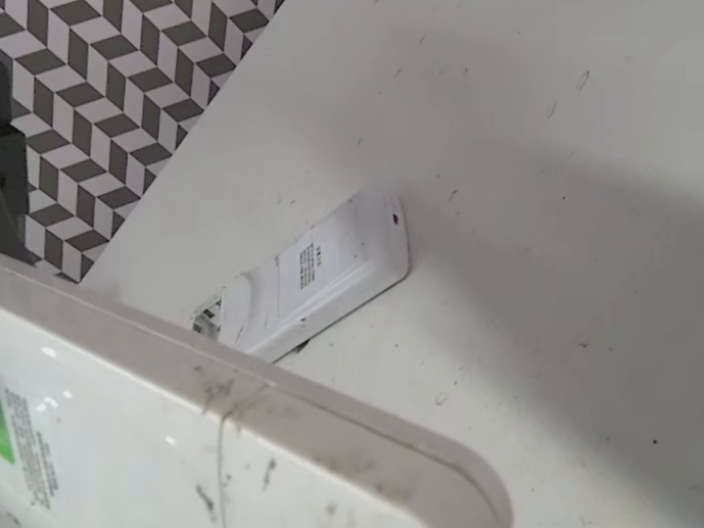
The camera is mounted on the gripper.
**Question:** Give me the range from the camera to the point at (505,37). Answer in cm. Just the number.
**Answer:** 34.4

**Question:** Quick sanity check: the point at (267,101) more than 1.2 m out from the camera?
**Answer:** Nope

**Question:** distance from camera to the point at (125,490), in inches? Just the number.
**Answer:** 4.3

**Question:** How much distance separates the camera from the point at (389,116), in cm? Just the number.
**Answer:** 37.9

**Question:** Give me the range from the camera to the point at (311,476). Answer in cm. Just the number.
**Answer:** 8.1

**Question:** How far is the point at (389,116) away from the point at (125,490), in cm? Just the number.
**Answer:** 29.8

